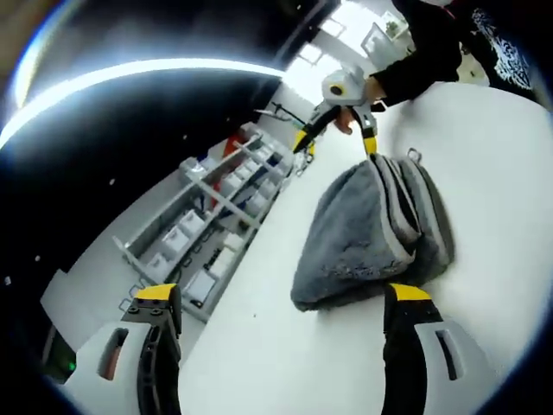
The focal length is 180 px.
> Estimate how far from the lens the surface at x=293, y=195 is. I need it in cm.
97.4
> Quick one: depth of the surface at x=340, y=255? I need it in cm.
15.7
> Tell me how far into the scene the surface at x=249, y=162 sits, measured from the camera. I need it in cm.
369.3
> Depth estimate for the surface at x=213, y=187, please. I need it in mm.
3532
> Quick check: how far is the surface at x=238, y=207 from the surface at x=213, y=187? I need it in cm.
65.8
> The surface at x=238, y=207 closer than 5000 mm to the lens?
Yes.
